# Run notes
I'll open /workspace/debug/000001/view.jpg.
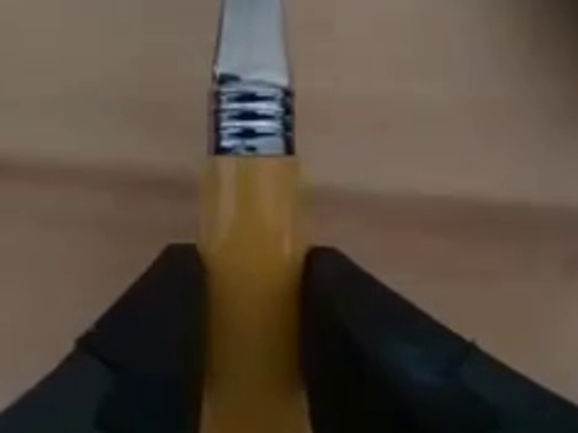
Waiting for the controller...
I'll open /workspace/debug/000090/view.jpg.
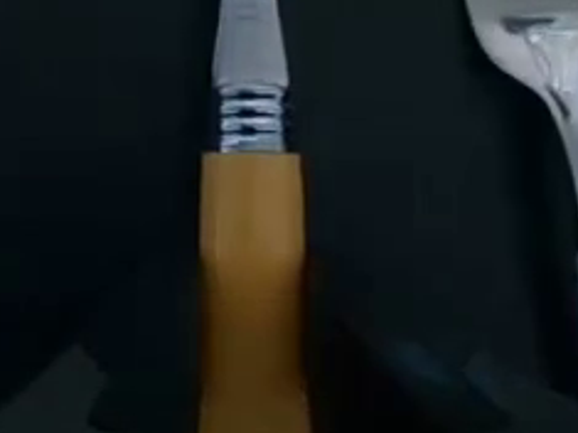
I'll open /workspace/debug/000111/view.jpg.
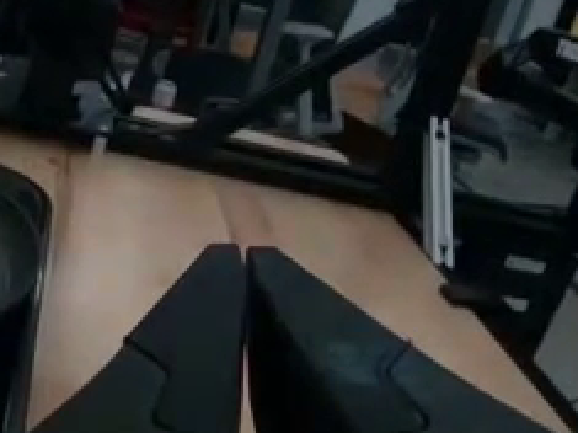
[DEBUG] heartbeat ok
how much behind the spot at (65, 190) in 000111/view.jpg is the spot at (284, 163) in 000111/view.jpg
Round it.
Around 8 inches deeper.
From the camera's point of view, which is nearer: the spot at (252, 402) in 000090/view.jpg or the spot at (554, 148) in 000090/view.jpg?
The spot at (252, 402) in 000090/view.jpg is nearer the lens.
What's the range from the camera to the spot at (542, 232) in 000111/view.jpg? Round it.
About 34 inches from the camera.
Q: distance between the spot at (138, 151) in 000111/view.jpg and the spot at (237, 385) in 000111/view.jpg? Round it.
Approximately 28 inches.
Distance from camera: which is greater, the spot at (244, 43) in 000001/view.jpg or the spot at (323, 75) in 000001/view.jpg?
The spot at (323, 75) in 000001/view.jpg is further.
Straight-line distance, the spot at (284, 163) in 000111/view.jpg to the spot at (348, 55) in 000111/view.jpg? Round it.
approx 5 inches
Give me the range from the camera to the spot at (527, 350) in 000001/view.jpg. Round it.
That's 6 inches.
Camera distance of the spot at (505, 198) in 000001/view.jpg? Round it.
6 inches.
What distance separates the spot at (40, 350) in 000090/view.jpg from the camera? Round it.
That's 4 inches.
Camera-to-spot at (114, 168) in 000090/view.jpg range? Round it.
It's roughly 4 inches from the lens.
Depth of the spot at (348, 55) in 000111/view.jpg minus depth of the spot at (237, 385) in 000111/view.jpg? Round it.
That's about 27 inches.
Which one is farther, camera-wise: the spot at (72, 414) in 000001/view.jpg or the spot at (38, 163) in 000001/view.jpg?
It's the spot at (38, 163) in 000001/view.jpg.
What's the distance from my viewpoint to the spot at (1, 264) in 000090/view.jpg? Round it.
About 4 inches.
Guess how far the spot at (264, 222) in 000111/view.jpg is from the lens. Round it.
About 27 inches.
